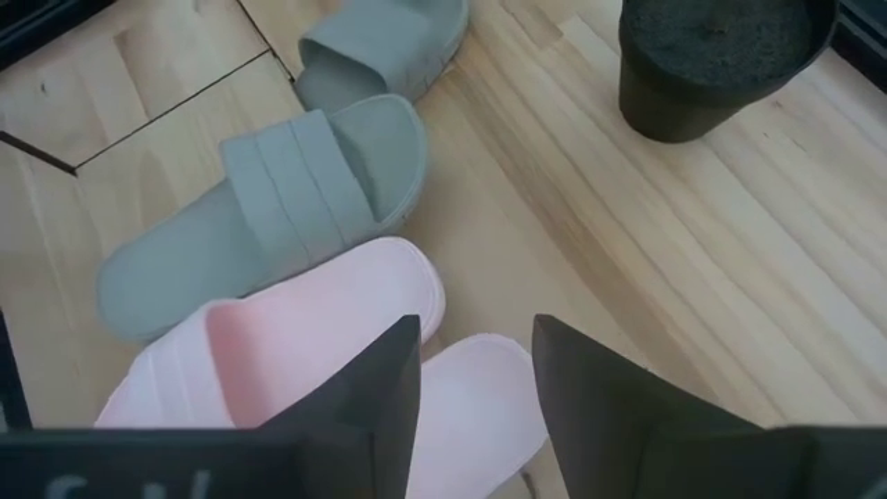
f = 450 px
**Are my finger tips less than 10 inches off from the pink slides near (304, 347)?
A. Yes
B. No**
A

